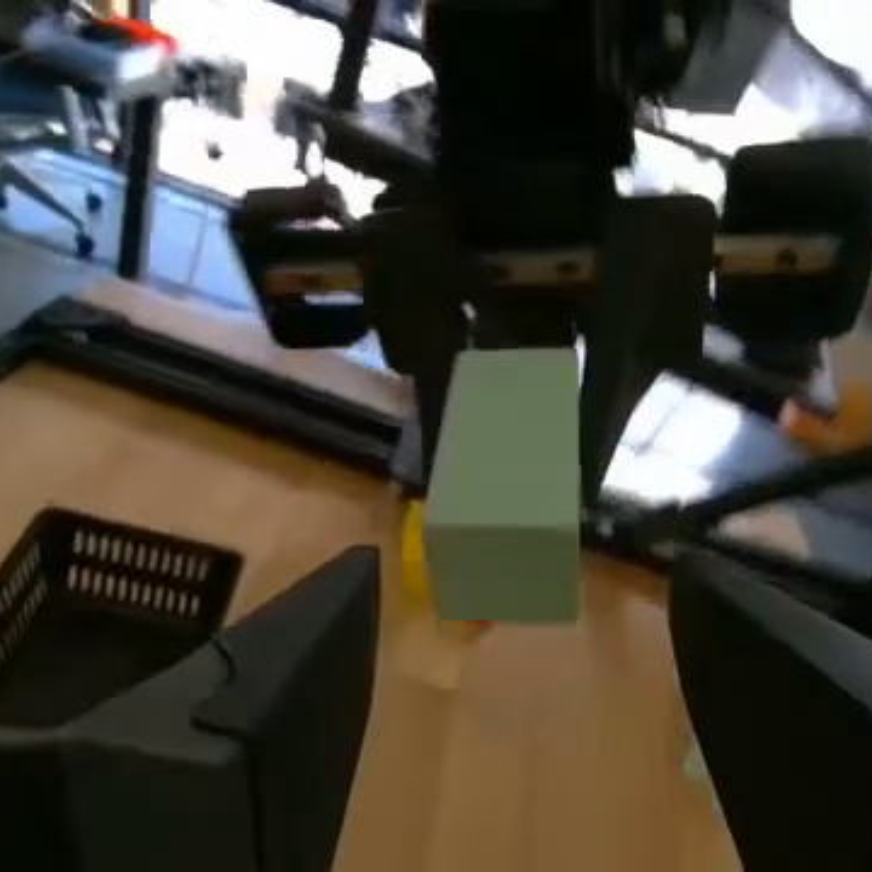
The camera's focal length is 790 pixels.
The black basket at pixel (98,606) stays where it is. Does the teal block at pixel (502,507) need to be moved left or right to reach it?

left

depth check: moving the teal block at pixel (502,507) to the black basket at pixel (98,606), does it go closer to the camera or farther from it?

farther

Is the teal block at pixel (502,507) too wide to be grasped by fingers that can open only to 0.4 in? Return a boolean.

true

